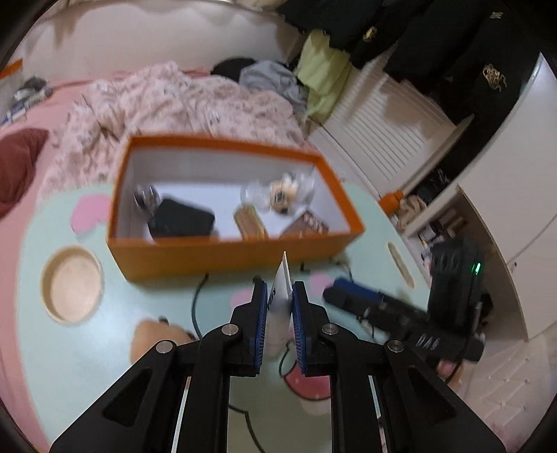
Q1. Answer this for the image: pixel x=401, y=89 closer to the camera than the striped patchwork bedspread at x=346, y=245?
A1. not found

Q2. What is the distance between the camera and pixel x=219, y=355 (cm)?
A2. 6.2

Q3. At which pixel can you see the orange box, and how far away, in cm?
A3. x=230, y=246, 15.6 centimetres

Q4. How far apart are pixel x=219, y=71 and pixel x=383, y=190 in real space, point to point (cm)?
A4. 111.4

